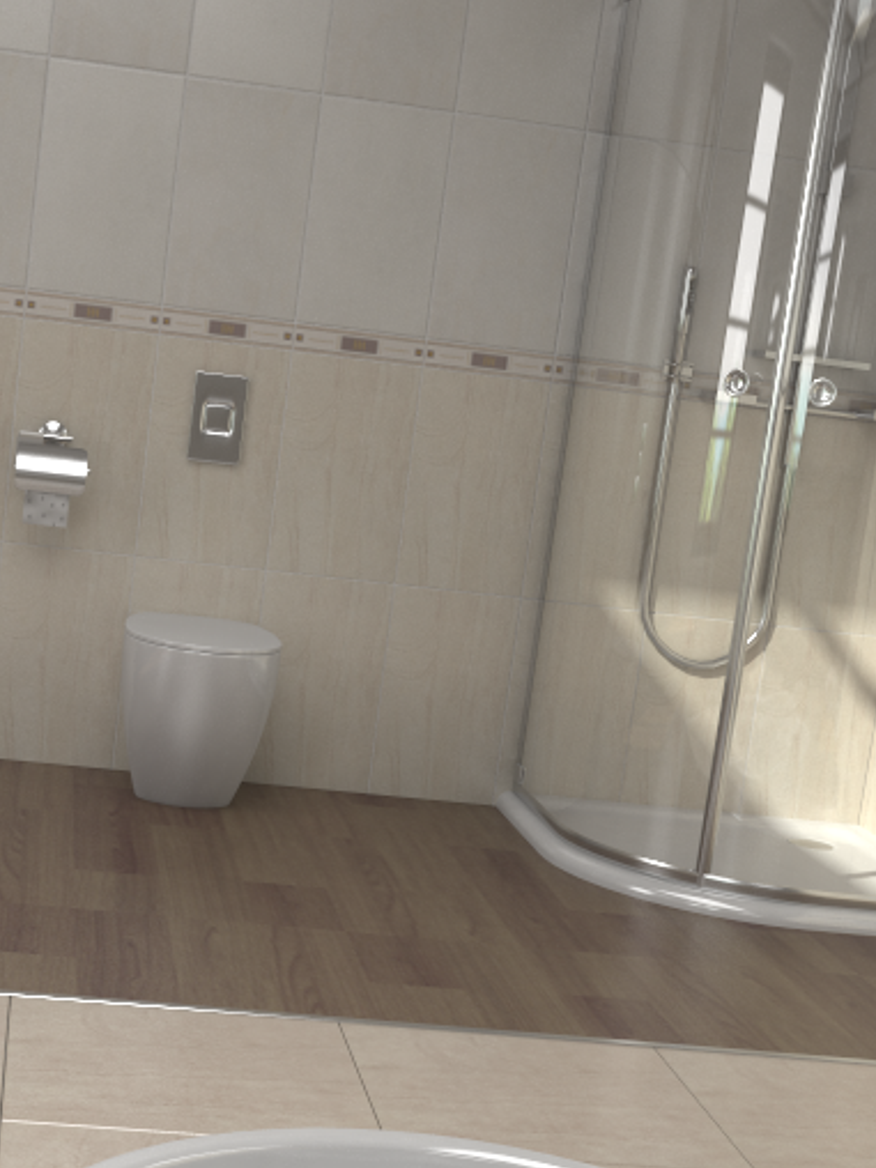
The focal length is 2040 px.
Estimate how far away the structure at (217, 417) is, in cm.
462.7
